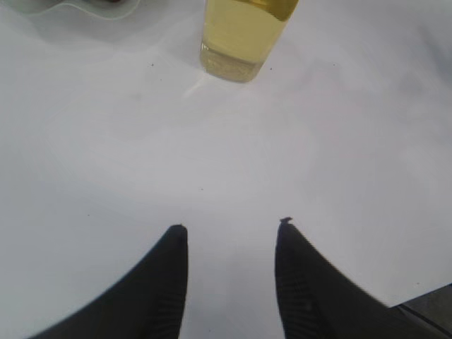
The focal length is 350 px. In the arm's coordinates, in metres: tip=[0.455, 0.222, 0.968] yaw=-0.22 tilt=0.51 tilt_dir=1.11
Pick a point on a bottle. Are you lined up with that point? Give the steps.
Bottle: at (242, 28)
Where the gripper would land: (200, 219)
Gap right in the image ≈ 0.023 m
Gap up in the image ≈ 0.140 m
Image right, in the arm's axes = (cos(yaw), sin(yaw)) = (cos(-0.22), sin(-0.22)) = (0.976, -0.218)
Image up, in the arm's axes = (-sin(yaw), cos(yaw)) = (0.218, 0.976)
Move = gap right × image right + gap up × image up = 0.023 × (0.976, -0.218) + 0.140 × (0.218, 0.976) = (0.053, 0.132) m
Goal = tip + move = (0.455, 0.222) + (0.053, 0.132) = (0.508, 0.354) m
Length of the move = √(0.053² + 0.132²) = 0.142 m
Lined up (within 0.02 m)? 0.142 ≥ 0.02, so no
